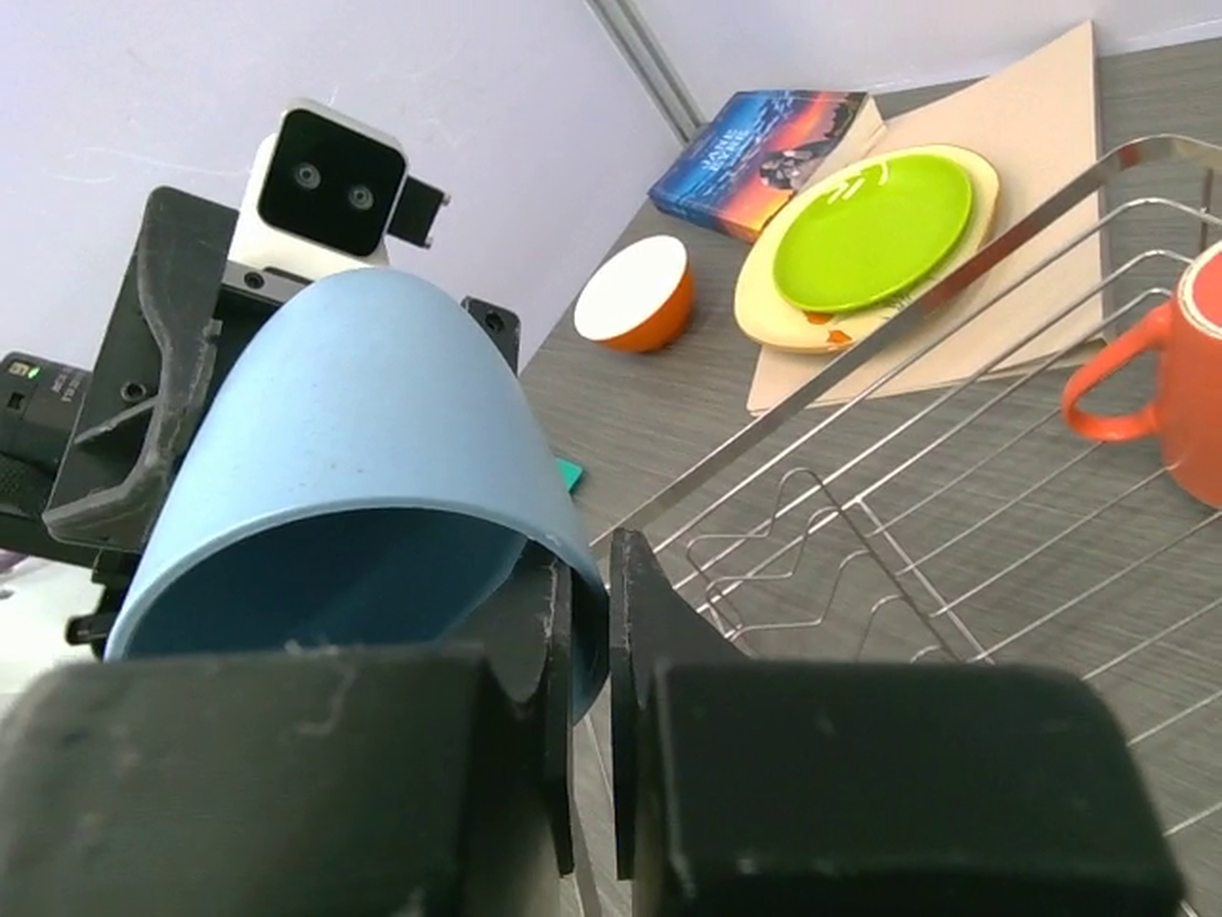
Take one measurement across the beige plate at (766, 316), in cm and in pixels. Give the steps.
Physical size ~ 20.1 cm
Edge pixels: (745, 331), (976, 155)
Apparent size = sqrt((976 - 745)**2 + (331 - 155)**2) = 290 px
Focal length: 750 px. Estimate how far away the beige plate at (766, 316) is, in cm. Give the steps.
Depth = focal length * physical size / apparent size = 750 * 20.1 / 290 = 52.0 cm
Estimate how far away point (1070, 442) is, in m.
0.400
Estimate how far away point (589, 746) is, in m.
0.475
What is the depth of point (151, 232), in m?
0.198
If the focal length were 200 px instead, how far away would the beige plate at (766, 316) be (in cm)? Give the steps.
Depth = focal length * physical size / apparent size = 200 * 20.1 / 290 = 13.9 cm
